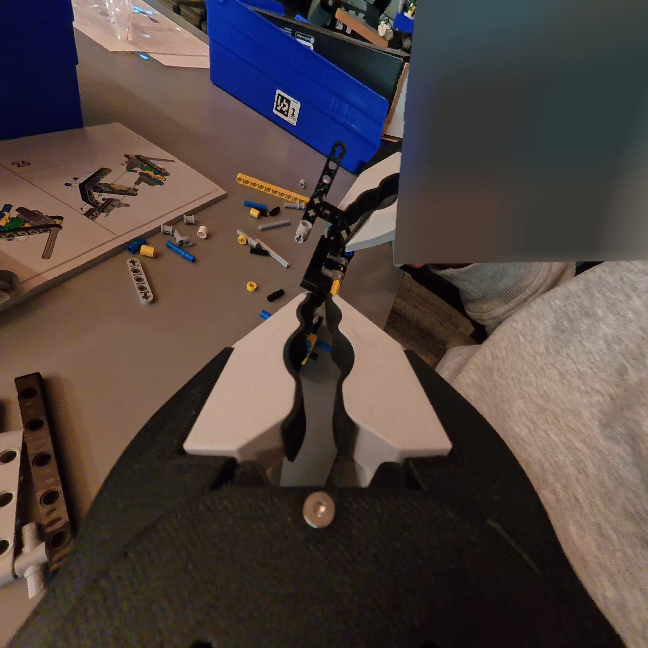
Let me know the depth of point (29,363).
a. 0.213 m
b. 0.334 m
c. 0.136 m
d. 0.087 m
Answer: c
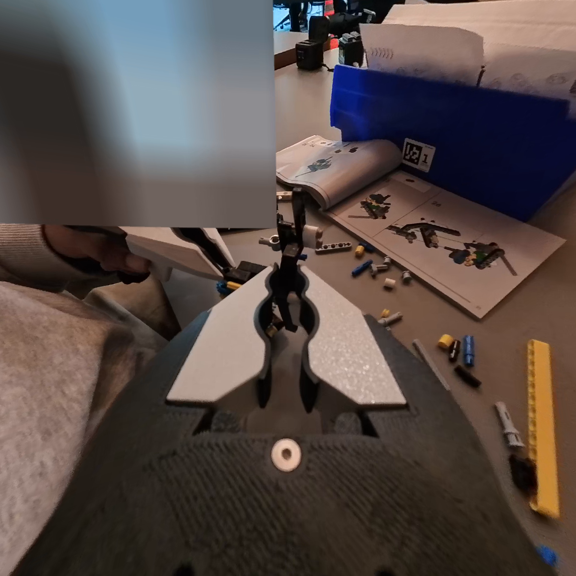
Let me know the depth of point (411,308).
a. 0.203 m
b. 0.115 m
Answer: a
